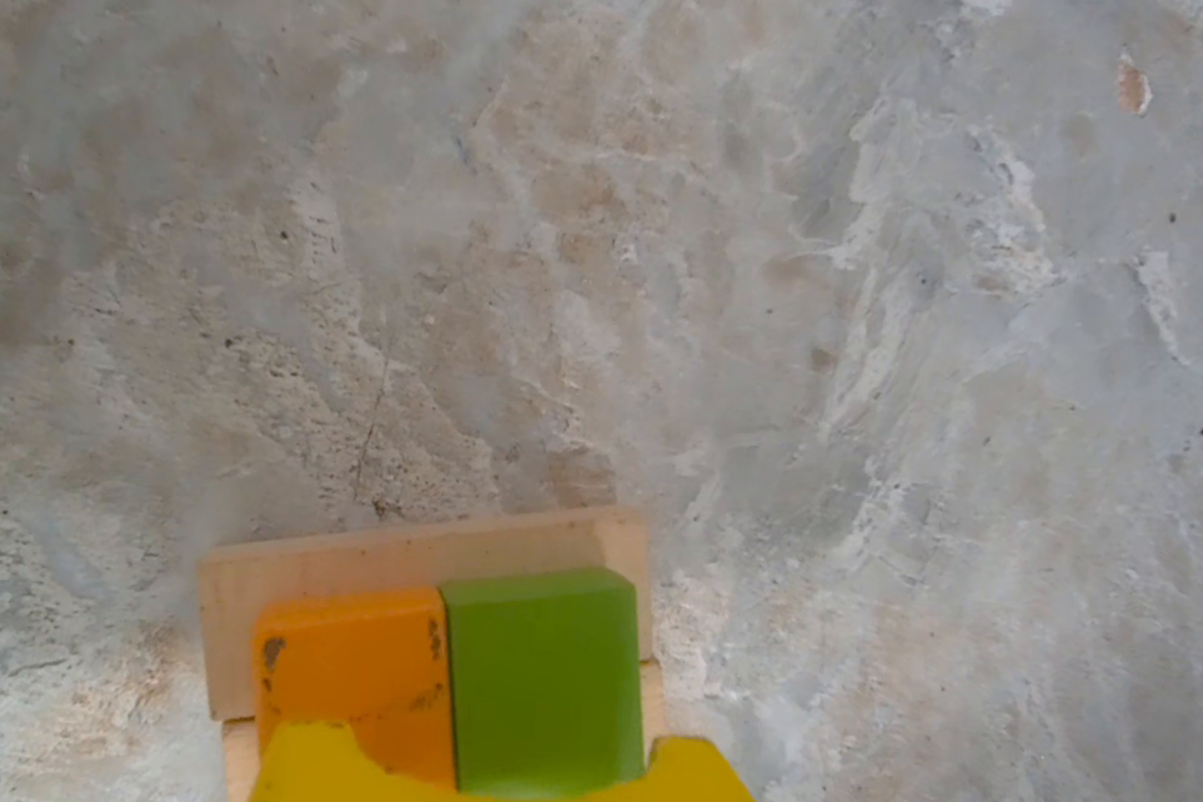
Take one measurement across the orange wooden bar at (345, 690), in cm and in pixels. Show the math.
Real size ≈ 2.8 cm
Endpoints: (256, 697), (448, 684)
Size in pixels = √((448 − 256)² + (697 − 684)²) = 192 px
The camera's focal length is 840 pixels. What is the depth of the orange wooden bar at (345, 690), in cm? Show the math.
Depth = focal length × real size / size in pixels = 840 × 2.8 / 192 = 12.2 cm
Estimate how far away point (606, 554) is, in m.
0.145
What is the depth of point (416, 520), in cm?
15.3
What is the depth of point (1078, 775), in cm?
18.3
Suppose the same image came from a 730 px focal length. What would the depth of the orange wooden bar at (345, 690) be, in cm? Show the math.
Depth = focal length × real size / size in pixels = 730 × 2.8 / 192 = 10.6 cm
